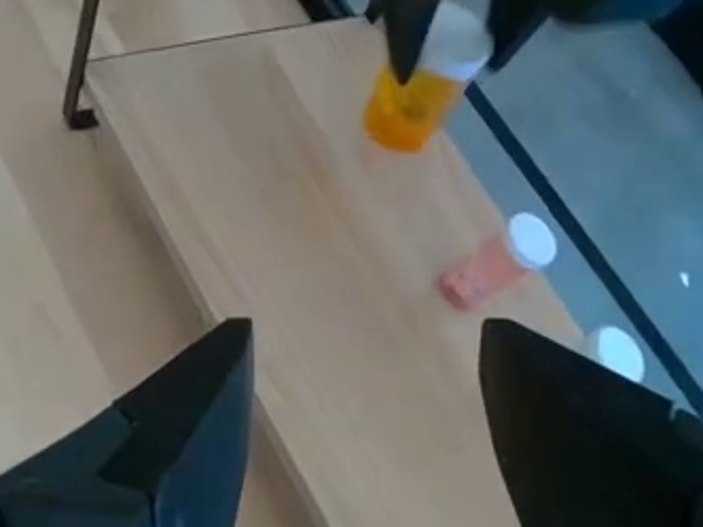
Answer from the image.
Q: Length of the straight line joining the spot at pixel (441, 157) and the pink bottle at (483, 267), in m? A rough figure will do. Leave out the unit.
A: 0.10
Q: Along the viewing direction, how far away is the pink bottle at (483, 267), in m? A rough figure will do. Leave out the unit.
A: 0.34
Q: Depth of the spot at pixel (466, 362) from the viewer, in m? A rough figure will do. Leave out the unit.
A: 0.35
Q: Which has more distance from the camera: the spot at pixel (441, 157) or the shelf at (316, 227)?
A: spot at pixel (441, 157)
